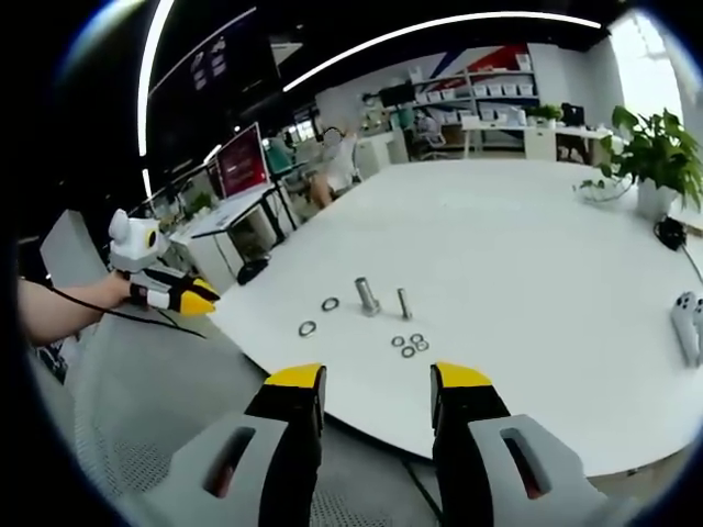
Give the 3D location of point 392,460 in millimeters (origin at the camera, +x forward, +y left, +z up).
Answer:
(181, -25, -212)

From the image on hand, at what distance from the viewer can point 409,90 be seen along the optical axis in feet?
10.26

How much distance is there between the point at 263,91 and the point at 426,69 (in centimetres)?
357.7

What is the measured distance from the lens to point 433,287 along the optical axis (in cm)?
38.3

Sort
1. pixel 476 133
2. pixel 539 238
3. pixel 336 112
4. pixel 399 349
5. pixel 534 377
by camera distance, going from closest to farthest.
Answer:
pixel 534 377 < pixel 399 349 < pixel 539 238 < pixel 476 133 < pixel 336 112

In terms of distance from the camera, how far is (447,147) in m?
4.44

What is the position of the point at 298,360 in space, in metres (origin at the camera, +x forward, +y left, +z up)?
(0.330, 0.111, -0.153)

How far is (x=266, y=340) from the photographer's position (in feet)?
1.26

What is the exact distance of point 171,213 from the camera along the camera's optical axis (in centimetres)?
311.8

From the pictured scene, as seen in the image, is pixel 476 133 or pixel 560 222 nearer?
pixel 560 222

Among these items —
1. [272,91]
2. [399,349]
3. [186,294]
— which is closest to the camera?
[186,294]

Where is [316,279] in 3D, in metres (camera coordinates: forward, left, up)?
(0.507, 0.116, -0.037)

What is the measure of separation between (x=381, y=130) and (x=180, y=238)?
13.522 ft

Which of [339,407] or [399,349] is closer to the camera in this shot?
[339,407]

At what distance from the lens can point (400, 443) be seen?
7.65 inches

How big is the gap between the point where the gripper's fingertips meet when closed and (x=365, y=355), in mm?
198

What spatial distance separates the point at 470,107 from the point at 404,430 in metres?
5.62

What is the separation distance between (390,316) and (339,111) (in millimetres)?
6272

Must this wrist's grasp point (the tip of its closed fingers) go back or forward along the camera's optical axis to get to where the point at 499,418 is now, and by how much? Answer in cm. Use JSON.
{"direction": "back", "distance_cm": 7.3}

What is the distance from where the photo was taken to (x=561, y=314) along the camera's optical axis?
246 mm

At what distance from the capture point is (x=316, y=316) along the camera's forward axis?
0.40m

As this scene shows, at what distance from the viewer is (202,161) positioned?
13.973ft

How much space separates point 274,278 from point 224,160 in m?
0.65

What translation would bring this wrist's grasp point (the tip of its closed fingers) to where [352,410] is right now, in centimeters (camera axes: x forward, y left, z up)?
(11.7, 3.2, -12.6)

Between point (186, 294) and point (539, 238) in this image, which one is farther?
point (539, 238)

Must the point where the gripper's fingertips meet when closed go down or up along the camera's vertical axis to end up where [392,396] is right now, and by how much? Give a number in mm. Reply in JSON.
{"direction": "down", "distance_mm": 106}

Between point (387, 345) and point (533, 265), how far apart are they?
0.964 feet
